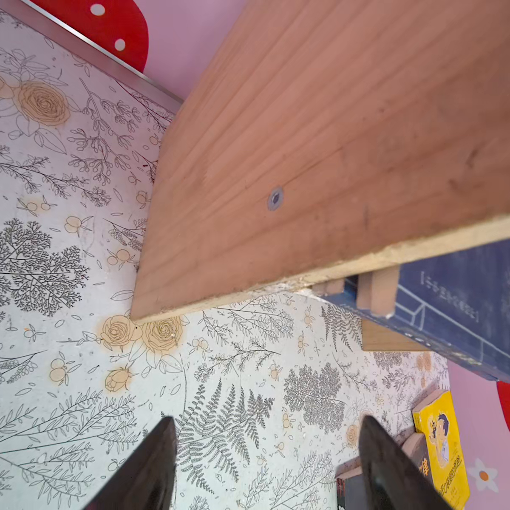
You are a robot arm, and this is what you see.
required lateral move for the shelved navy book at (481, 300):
right
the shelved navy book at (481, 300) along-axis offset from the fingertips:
44 mm
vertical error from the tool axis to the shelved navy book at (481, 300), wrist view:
up: 18 mm
